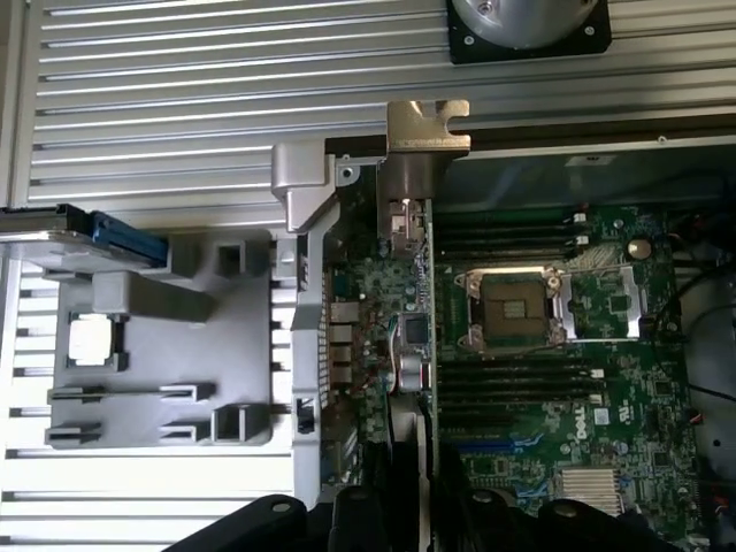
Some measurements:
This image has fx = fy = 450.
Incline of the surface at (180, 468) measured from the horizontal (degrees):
0°
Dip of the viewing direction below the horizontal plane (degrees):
80°
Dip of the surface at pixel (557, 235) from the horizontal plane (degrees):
5°
